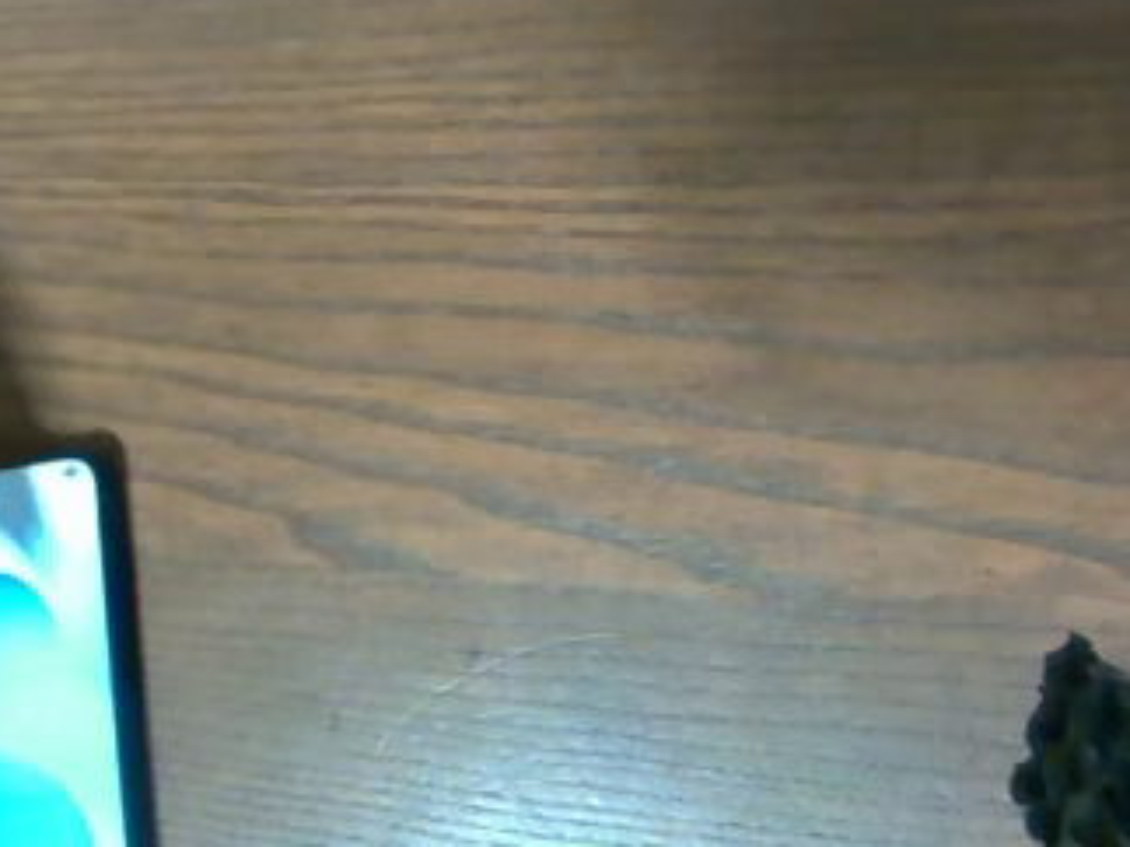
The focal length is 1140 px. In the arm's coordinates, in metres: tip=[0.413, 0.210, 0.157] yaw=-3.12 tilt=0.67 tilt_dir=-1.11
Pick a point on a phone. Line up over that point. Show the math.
Phone: at (29, 771)
Going straight down, the gripper lands at: (660, 661)
Error right in the image ≈ -0.156 m
Error up in the image ≈ -0.032 m
Image right, in the arm's axes = (cos(yaw), sin(yaw)) = (cos(-3.12), sin(-3.12)) = (-1.000, -0.022)
Image up, in the arm's axes = (-sin(yaw), cos(yaw)) = (0.022, -1.000)
Move = error right × image right + error up × image up = -0.156 × (-1.000, -0.022) + (-0.032) × (0.022, -1.000) = (0.155, 0.035) m
Goal = tip + move = (0.413, 0.210) + (0.155, 0.035) = (0.568, 0.245) m
Length of the move = √(0.155² + 0.035²) = 0.159 m
Lined up to begin with (within 0.02 m)? 0.159 ≥ 0.02, so no
